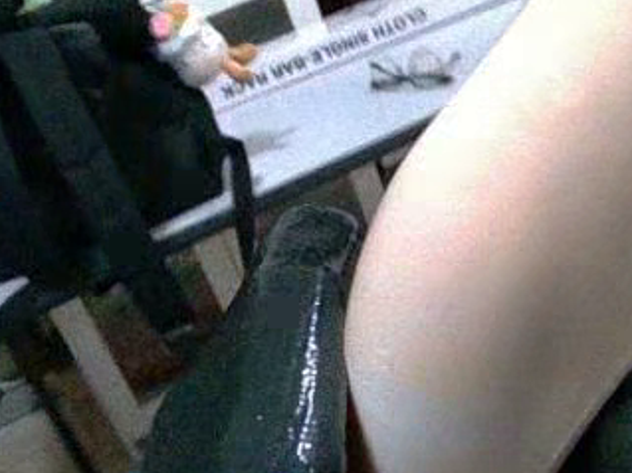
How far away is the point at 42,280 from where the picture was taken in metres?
0.763

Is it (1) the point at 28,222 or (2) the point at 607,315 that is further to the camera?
(1) the point at 28,222

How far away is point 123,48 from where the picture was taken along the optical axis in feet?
2.406

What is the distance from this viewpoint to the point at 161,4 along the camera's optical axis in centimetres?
78.4

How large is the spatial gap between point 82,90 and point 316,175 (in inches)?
9.53

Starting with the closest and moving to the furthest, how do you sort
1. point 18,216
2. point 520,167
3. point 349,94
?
point 520,167, point 18,216, point 349,94

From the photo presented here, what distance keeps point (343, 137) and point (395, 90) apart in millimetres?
112

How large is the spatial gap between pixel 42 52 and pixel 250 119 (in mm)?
379

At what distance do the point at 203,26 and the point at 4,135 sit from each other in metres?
0.226

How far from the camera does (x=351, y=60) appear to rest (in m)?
1.067

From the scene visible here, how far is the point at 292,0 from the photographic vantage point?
1341 mm

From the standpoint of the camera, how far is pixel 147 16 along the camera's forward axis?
75.5 centimetres

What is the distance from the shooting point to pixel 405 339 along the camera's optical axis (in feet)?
0.203

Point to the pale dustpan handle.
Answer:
(601, 171)

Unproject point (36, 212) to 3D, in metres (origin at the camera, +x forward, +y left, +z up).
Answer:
(0.707, 0.238, 0.021)

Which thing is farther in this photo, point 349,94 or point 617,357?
point 349,94

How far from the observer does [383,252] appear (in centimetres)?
6.5

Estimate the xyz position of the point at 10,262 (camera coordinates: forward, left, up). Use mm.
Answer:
(759, 277, -22)
